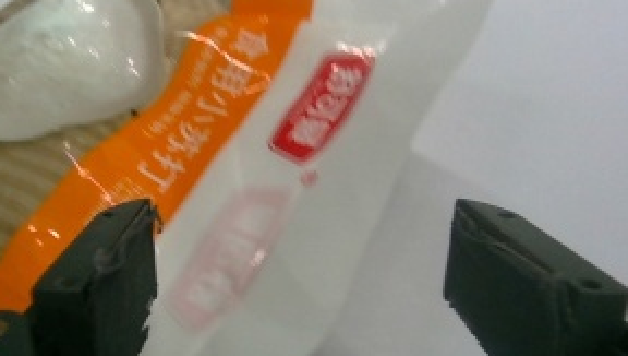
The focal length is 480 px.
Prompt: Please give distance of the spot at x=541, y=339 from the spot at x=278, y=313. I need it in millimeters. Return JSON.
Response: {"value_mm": 103}

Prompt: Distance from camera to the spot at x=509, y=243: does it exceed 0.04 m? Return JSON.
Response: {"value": true}

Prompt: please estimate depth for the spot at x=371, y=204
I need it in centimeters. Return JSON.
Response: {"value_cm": 18.8}

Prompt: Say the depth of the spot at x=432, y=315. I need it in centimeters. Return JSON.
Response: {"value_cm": 16.9}

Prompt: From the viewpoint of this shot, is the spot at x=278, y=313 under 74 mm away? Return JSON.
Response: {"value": false}

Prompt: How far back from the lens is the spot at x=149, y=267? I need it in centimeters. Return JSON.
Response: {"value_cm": 8.8}

